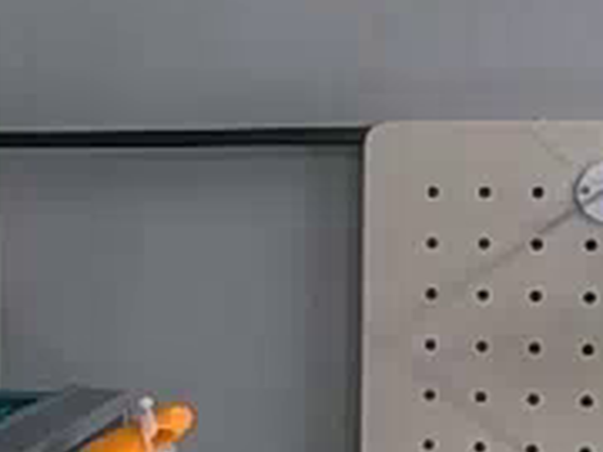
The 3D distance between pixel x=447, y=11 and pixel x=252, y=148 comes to 14.5 cm.
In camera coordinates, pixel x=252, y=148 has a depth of 46.4 cm.
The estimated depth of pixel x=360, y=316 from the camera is 45.1 cm.
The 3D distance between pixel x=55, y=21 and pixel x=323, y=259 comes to 23.9 cm.
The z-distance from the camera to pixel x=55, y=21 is 49.2 cm.
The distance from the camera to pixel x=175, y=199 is 47.5 cm.
